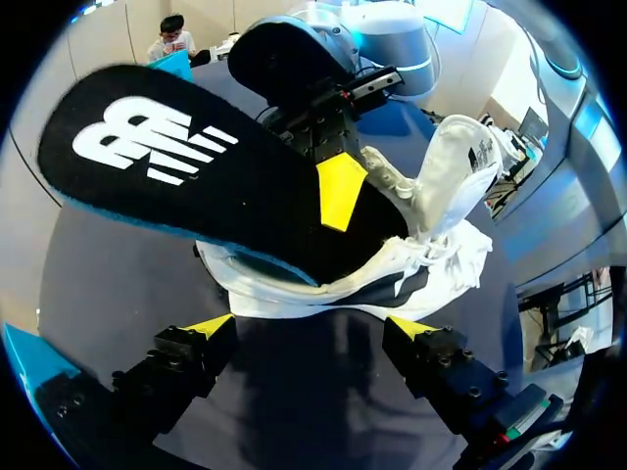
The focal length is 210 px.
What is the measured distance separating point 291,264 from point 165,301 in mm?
185

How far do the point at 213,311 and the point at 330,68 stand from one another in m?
0.235

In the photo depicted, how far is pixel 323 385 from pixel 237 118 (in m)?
0.209

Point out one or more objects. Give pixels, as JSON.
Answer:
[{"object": "tongue", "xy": [460, 146]}, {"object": "printed tag", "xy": [482, 152]}]

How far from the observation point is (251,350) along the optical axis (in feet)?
0.558

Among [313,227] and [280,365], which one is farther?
[280,365]

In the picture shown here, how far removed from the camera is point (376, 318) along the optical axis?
0.628ft

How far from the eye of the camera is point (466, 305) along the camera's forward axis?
19.8 cm

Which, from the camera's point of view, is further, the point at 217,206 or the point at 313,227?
the point at 313,227

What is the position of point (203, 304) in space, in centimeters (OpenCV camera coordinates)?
(-11.1, 6.6, 18.5)

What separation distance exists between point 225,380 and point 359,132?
40.3cm

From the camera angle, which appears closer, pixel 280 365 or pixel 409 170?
pixel 280 365

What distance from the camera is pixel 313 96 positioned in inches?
4.83

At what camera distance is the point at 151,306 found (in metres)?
0.174

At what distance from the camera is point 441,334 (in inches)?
2.52

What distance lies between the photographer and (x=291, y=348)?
17.4 cm

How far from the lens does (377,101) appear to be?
121 mm

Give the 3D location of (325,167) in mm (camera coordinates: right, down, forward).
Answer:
(8, -38, 104)
